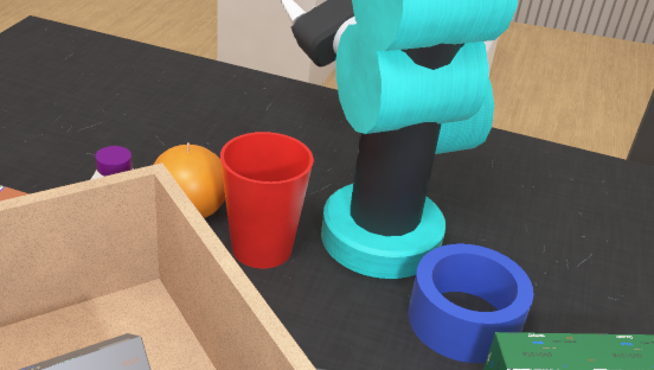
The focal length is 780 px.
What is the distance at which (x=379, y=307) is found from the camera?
716 mm

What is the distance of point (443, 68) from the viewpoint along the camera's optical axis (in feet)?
2.124

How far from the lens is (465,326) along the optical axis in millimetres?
648

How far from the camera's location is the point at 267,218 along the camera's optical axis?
0.701m

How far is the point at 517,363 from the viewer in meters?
0.587

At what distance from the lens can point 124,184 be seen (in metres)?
0.639

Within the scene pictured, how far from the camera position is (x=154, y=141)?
2.972ft

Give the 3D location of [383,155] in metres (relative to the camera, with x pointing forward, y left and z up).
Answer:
(0.698, -0.050, 0.026)

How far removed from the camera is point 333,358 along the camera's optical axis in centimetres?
66.0

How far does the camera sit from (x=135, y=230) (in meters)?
0.671
